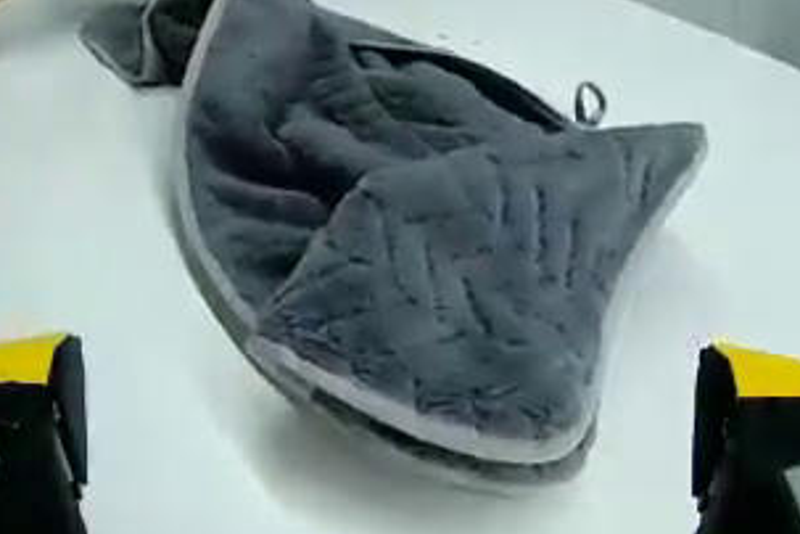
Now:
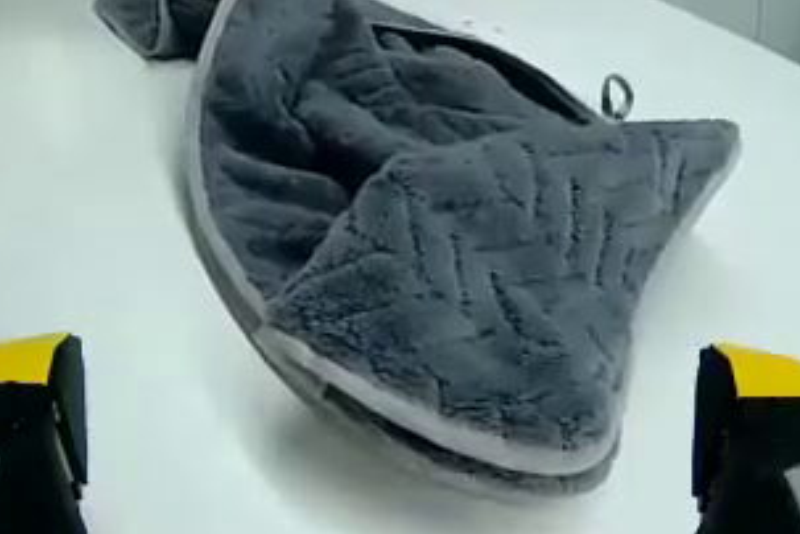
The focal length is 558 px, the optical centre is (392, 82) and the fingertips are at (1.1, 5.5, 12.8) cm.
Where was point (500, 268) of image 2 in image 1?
[472, 273]
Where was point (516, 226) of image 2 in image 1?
[485, 234]
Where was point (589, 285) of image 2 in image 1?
[560, 287]
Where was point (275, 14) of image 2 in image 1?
[255, 39]
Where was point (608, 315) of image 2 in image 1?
[578, 314]
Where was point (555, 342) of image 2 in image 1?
[525, 341]
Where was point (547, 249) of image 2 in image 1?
[517, 255]
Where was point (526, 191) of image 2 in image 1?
[493, 201]
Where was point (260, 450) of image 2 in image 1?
[253, 453]
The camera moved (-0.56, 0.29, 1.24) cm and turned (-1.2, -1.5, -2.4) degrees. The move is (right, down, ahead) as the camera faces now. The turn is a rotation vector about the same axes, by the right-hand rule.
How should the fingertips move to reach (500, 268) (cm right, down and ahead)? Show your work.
Match in image 1: (472, 273)
Lens distortion: too large to triangulate
Estimated depth ~ 16.5 cm
Right of the camera ~ 3.4 cm
Down from the camera ~ 5.8 cm
Offset = (right, down, depth) - fingertips = (3.4, 5.8, 16.5) - (1.1, 5.5, 12.8) = (2.3, 0.3, 3.7) cm
Between the fingers? no
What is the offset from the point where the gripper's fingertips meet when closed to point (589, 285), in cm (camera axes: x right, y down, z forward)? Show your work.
Match in image 1: (560, 287)
Lens distortion: too large to triangulate
Estimated depth ~ 17.6 cm
Right of the camera ~ 6.8 cm
Down from the camera ~ 7.0 cm
Offset = (right, down, depth) - fingertips = (6.8, 7.0, 17.6) - (1.1, 5.5, 12.8) = (5.7, 1.5, 4.8) cm
Between the fingers? no
